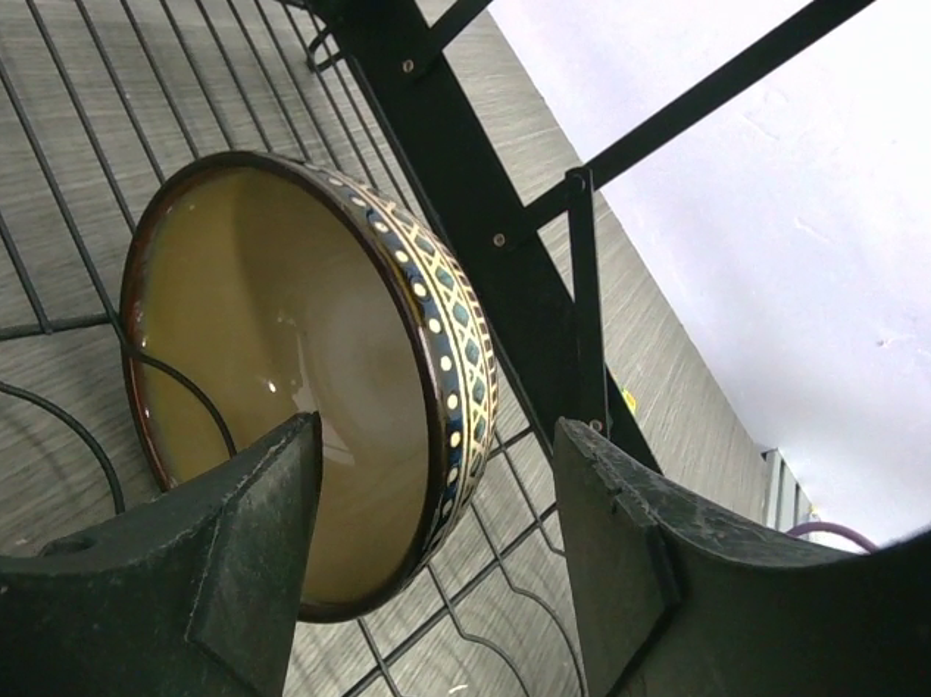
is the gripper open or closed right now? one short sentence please the gripper is open.
Is the dish rack located at (472, 191) within a radius of 4.4 inches around the gripper fingertips? (yes/no) No.
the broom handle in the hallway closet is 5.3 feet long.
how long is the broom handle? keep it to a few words 5.3 feet
The distance from the gripper fingertips to the brown patterned bowl located at (296, 366) is what? Report lengths in inches. About 2.3 inches straight-line.
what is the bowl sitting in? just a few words a black wire rack
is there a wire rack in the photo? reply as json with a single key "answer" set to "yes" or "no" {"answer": "yes"}
